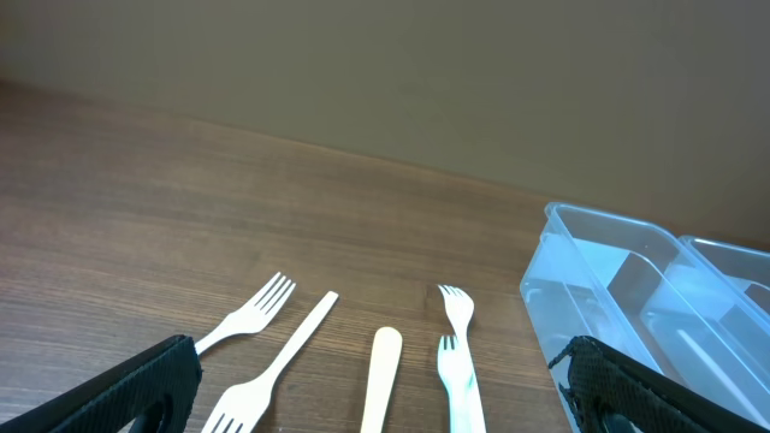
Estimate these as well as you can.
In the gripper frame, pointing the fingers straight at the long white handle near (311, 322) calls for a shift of 6.0 cm to the left and 14.1 cm down.
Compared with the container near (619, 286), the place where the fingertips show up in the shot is lower.
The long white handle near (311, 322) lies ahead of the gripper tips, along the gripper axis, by 17.3 cm.
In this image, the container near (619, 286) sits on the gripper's right.
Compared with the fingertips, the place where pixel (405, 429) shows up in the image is lower.
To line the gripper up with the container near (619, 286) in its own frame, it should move 25.0 cm to the right and 17.7 cm down.
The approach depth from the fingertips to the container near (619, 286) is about 27.0 cm.
